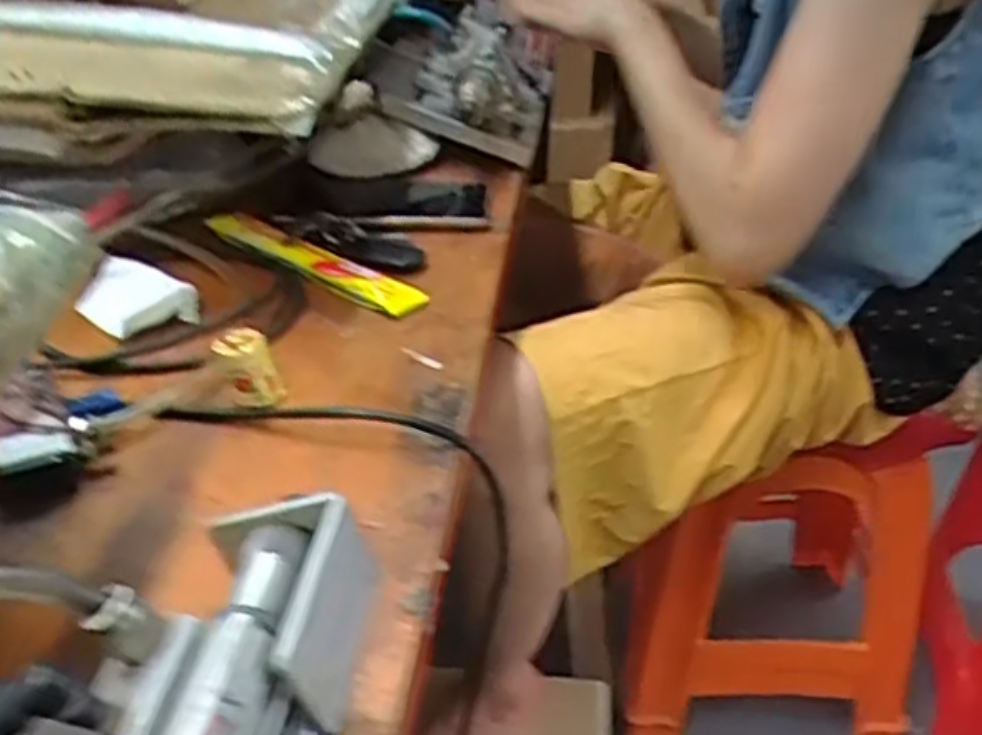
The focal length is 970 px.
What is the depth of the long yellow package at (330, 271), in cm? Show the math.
Endpoints: (207, 218), (419, 309)
Real size ≈ 16.2 cm
Size in the image = √((419 − 207)² + (309 − 218)²) = 231 px
Depth = focal length × real size / size in the image = 970 × 16.2 / 231 = 68.0 cm
